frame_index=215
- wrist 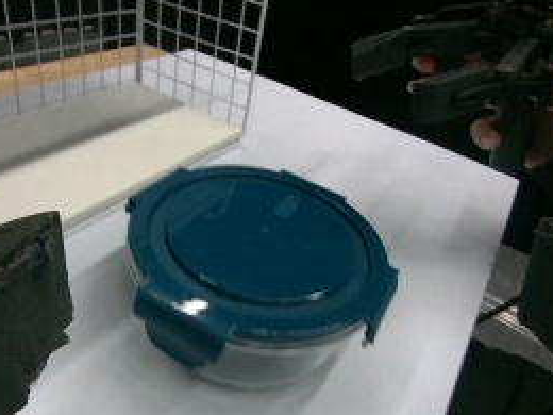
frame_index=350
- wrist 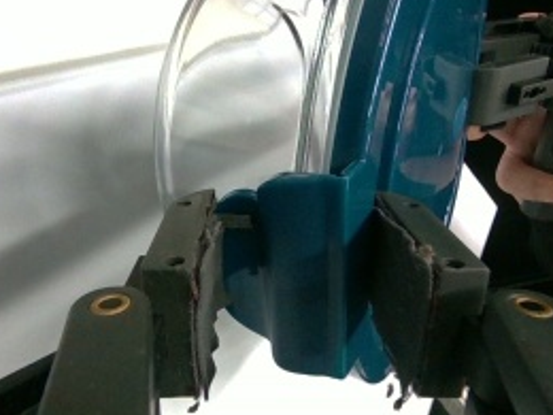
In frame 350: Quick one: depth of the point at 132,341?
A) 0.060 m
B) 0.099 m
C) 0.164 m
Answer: A
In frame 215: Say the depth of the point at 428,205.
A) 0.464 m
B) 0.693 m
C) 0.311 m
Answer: A
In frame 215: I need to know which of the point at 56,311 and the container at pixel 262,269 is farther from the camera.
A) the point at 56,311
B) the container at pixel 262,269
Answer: B
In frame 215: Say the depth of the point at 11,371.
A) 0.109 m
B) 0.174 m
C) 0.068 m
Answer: C
